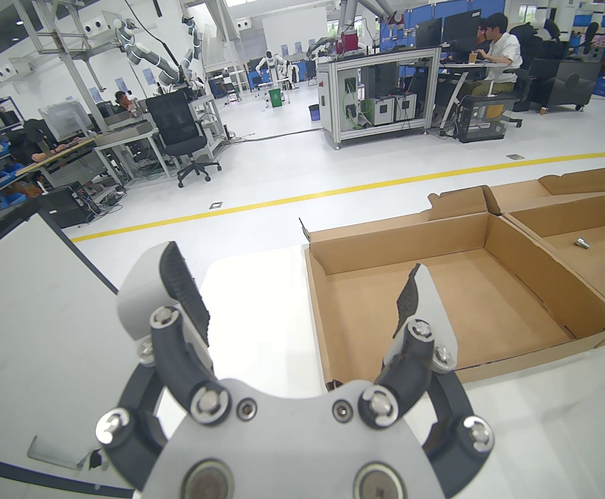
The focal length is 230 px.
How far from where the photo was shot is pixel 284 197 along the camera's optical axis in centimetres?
225.0

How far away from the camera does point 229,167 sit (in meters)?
3.25

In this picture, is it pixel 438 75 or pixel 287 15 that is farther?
pixel 287 15

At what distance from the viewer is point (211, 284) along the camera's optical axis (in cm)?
45.2

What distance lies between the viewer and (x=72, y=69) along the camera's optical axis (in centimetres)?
286.9

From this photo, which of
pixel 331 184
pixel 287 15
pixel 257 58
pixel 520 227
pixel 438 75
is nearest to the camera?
pixel 520 227

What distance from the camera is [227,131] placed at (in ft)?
13.57

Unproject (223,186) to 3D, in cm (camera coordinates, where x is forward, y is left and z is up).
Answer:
(274.1, 87.4, 81.5)

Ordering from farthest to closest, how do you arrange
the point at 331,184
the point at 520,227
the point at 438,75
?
the point at 438,75 > the point at 331,184 > the point at 520,227

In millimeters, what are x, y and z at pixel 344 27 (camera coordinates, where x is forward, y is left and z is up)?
(2587, -606, 2759)

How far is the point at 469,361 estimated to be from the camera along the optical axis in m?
0.26

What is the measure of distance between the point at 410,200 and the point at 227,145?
358.7 cm

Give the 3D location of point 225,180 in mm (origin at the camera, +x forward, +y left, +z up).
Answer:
(2869, 891, 926)

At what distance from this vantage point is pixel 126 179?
3.62 m

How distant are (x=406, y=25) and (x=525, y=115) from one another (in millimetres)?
2131

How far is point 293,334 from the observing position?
0.35 metres

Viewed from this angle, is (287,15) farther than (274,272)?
Yes

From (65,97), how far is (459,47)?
570.7 cm

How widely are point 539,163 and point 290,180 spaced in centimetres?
244.8

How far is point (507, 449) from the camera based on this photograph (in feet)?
0.63

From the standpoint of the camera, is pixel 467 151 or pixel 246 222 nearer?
pixel 246 222

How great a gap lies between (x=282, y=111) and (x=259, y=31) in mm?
2078

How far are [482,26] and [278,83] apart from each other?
492.3 centimetres
